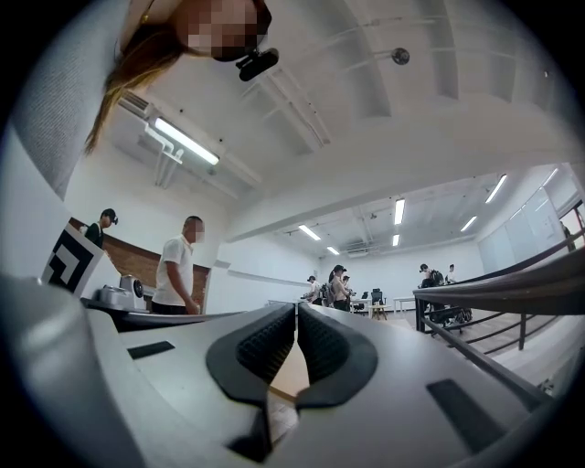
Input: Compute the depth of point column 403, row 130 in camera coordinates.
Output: 1.41 m
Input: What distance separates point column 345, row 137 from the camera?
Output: 1.99 m
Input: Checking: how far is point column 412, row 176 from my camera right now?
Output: 1.26 m
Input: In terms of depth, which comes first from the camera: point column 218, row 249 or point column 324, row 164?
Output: point column 324, row 164
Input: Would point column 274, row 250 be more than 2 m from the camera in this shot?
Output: yes
